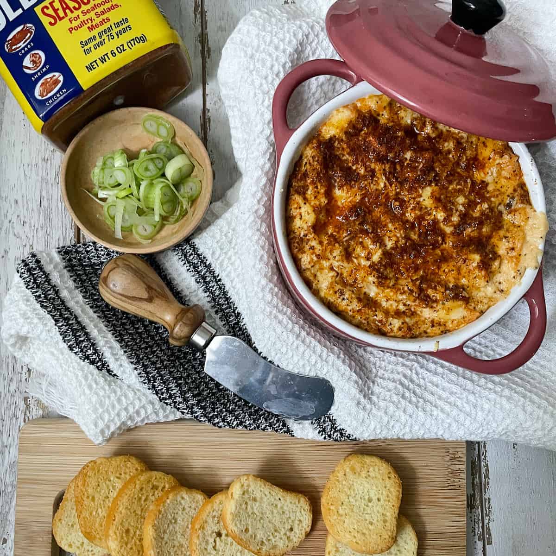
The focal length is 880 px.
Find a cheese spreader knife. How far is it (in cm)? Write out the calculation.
Location: (220, 350)
Opposite edges: (103, 268), (320, 416)
Apparent size = sqrt((320 - 103)^2 + (416 - 268)^2) = 263 px
Physical size: about 13.5 cm
Depth = focal length * physical size / apparent size = 880 * 13.5 / 263 = 45.2 cm
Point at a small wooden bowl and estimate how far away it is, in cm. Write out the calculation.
Location: (131, 143)
Opposite edges: (73, 139), (195, 227)
Apparent size = sqrt((195 - 73)^2 + (227 - 139)^2) = 150 px
Physical size: about 8.1 cm
Depth = focal length * physical size / apparent size = 880 * 8.1 / 150 = 47.5 cm
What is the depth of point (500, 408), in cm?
45.7
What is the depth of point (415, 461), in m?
0.478
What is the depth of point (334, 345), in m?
0.452
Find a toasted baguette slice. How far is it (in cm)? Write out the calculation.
Location: (102, 492)
Opposite edges: (83, 533), (119, 455)
Apparent size = sqrt((119 - 83)^2 + (533 - 455)^2) = 86 px
Physical size: about 4.5 cm
Depth = focal length * physical size / apparent size = 880 * 4.5 / 86 = 46.0 cm
